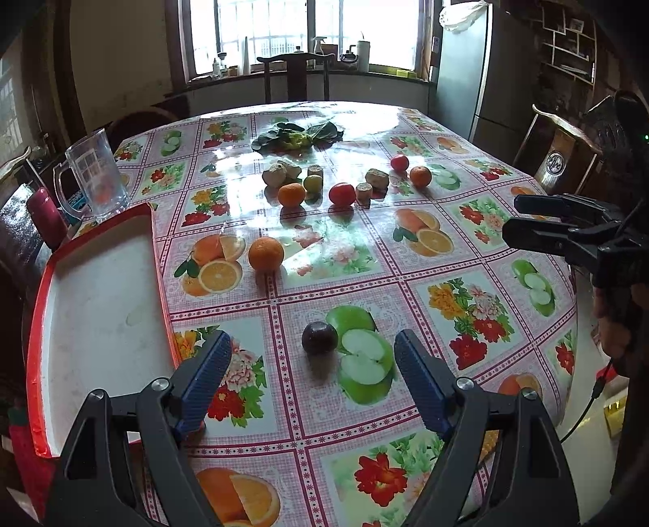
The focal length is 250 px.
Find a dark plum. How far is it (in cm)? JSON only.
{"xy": [319, 337], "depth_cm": 17.9}
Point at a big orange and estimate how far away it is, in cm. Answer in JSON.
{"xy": [266, 253], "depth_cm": 22.7}
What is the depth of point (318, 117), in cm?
51.6
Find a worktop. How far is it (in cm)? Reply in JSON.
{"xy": [446, 251], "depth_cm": 26.4}
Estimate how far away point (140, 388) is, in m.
0.155
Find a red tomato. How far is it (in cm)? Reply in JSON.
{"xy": [342, 193], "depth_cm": 30.3}
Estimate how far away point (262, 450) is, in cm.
13.6
